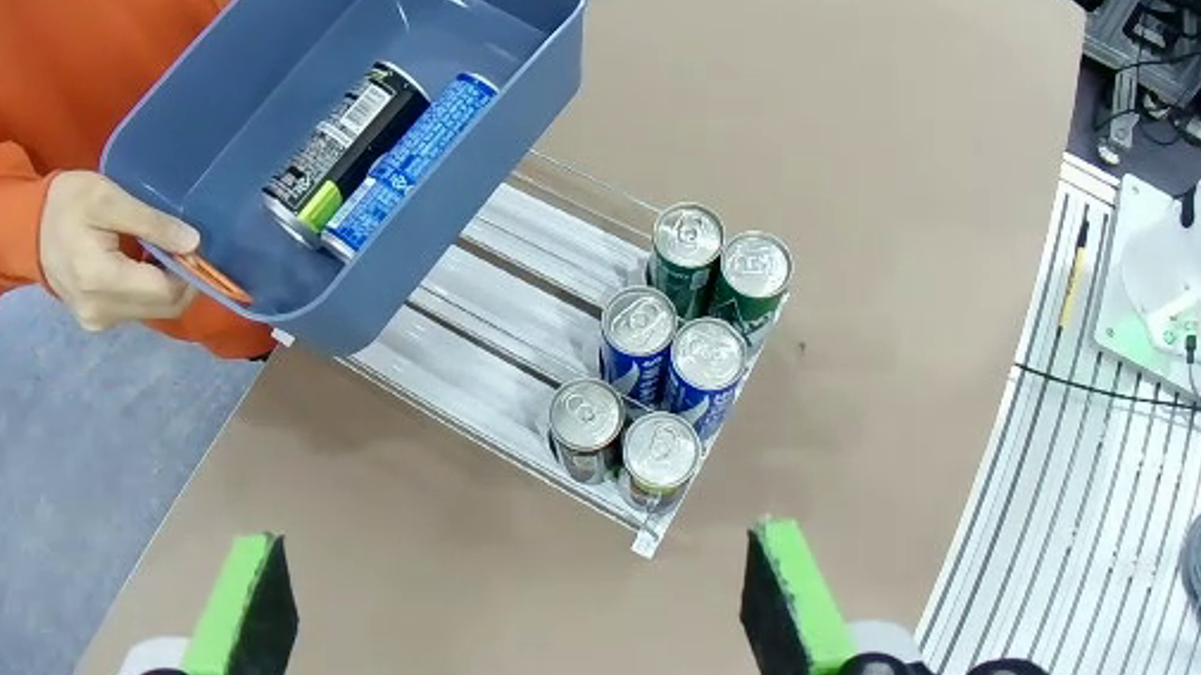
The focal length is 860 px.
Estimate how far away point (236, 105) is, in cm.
54.8
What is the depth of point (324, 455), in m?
0.700
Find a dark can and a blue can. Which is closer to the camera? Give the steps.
Dark can: pixel (381, 105), depth ≈ 49.8 cm
Blue can: pixel (709, 355), depth ≈ 56.1 cm
Depths: 49.8 < 56.1
Answer: dark can
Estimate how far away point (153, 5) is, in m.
0.541
